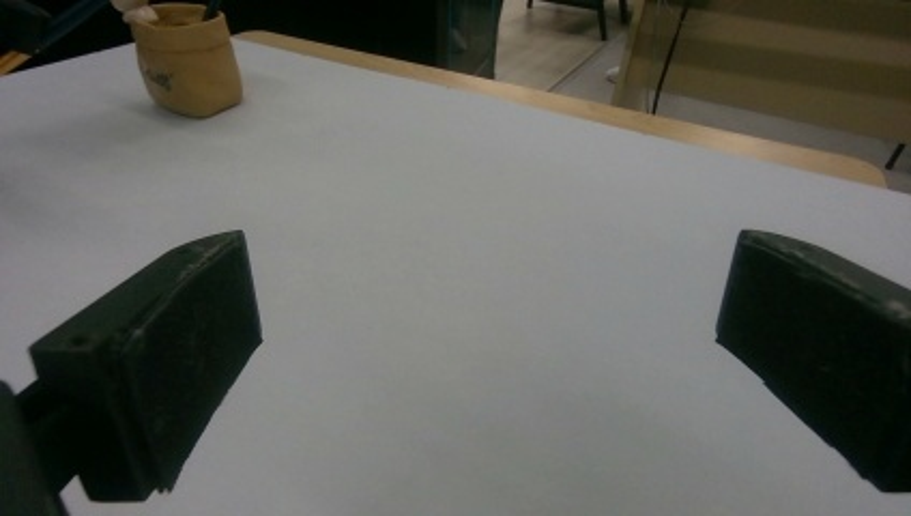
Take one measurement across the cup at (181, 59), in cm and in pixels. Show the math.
True size ≈ 7.8 cm
Opposite edges: (141, 70), (230, 46)
Size in the image = sqrt((230 - 141)^2 + (70 - 46)^2) = 92 px
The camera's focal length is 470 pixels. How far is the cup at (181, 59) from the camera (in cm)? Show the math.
Depth = focal length * true size / size in the image = 470 * 7.8 / 92 = 39.8 cm
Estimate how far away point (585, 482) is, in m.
0.180
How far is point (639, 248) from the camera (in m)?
0.291
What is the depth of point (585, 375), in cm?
21.8
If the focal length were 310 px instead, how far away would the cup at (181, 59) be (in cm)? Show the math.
Depth = focal length * true size / size in the image = 310 * 7.8 / 92 = 26.3 cm
